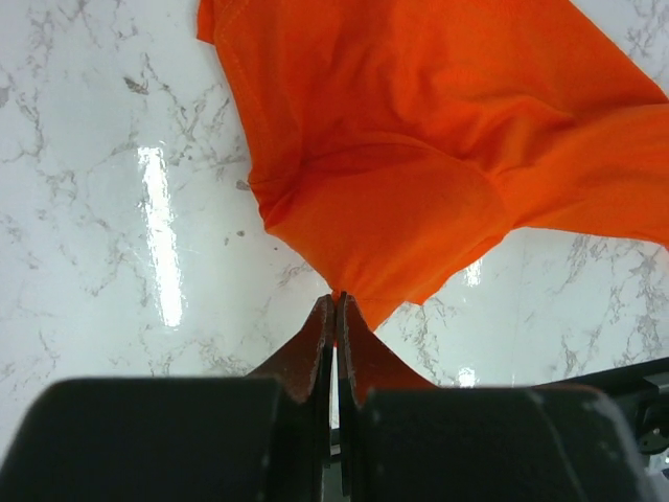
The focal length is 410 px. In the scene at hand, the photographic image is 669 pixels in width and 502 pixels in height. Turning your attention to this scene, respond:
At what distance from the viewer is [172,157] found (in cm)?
26.6

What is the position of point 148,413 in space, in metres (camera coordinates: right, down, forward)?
(-0.015, 0.013, 0.032)

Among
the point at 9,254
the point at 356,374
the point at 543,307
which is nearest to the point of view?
the point at 356,374

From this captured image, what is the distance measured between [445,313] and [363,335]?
26.9cm

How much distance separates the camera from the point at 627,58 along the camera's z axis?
32.0 centimetres

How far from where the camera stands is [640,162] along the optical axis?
13.28 inches

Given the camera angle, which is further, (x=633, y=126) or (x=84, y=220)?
(x=633, y=126)

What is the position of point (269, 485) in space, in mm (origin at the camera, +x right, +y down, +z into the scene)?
(-6, 20, 36)

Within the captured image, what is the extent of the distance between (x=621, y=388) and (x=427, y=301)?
0.284m

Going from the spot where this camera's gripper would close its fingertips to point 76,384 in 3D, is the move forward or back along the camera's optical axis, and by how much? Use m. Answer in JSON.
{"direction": "back", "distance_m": 0.115}

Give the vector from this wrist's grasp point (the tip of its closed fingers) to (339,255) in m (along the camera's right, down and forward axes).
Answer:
(0.001, -0.017, 0.112)

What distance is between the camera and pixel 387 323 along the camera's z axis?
34.4 centimetres

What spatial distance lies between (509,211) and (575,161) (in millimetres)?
65

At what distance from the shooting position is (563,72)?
31.4cm

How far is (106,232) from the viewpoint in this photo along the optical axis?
0.267 m

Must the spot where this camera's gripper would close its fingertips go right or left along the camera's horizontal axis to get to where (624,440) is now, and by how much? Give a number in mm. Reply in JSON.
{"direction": "right", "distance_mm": 24}

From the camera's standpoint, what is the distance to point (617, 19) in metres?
0.325

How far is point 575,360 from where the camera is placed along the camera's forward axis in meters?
0.418

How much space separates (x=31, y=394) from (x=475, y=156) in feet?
1.185

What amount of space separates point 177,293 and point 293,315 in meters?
0.087

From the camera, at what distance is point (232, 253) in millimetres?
293

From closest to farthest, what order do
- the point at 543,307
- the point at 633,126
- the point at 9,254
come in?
the point at 9,254 → the point at 633,126 → the point at 543,307

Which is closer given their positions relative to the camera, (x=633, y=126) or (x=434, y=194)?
(x=434, y=194)

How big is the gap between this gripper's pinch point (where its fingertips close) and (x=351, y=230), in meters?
0.119

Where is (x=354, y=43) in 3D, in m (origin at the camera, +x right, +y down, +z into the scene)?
(0.009, -0.135, 0.262)

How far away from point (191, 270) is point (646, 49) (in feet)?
1.339

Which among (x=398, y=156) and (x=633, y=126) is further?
(x=633, y=126)
